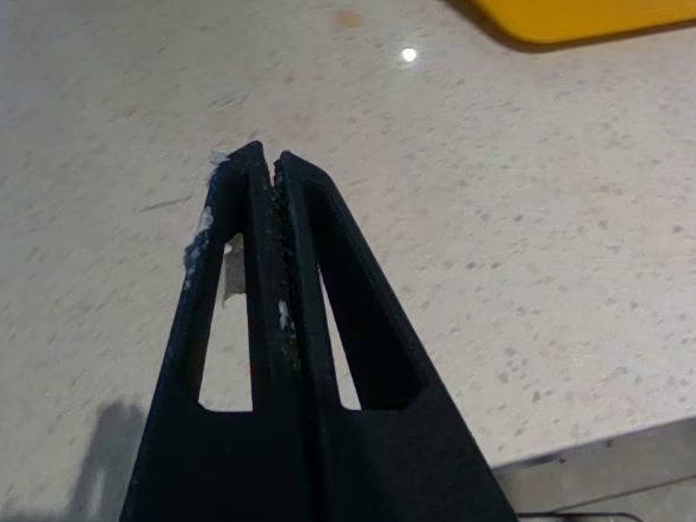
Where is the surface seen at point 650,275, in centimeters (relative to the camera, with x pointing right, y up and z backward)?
(13.6, -0.6, -39.2)

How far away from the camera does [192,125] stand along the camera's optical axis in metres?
0.388

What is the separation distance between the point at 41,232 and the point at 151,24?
0.455 ft

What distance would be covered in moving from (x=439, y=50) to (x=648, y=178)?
12.3 cm

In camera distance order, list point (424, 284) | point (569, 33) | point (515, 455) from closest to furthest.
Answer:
1. point (515, 455)
2. point (424, 284)
3. point (569, 33)

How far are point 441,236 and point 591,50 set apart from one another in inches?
5.93

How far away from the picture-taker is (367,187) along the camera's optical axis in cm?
38.9

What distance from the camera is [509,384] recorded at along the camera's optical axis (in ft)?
1.171

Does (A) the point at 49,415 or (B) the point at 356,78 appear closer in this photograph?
(A) the point at 49,415

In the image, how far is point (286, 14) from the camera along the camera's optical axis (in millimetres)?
429

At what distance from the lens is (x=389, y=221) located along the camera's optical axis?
0.382m

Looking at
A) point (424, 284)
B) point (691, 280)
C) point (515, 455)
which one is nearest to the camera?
point (515, 455)

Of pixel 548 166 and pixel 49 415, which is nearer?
pixel 49 415

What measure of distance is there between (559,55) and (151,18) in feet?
0.733

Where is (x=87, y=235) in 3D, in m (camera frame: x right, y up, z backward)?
(-0.123, 0.012, -0.352)

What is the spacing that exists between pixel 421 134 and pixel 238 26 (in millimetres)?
116

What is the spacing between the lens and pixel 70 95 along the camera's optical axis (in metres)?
0.383

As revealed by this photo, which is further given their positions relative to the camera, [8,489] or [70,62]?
[70,62]

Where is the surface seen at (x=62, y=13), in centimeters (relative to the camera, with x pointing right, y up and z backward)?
(-15.8, 13.8, -40.6)

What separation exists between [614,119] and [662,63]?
0.051m

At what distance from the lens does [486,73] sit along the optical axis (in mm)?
432

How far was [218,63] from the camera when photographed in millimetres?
407

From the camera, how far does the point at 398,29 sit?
43.7 cm
